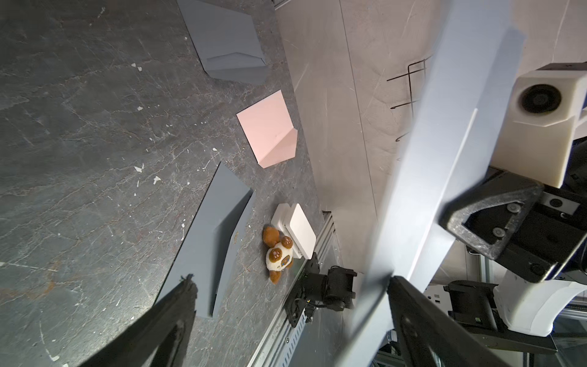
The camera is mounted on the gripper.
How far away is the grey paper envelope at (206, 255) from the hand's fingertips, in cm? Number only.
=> 28.3
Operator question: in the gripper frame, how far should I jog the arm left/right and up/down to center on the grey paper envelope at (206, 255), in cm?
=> left by 13.9, down by 17.0
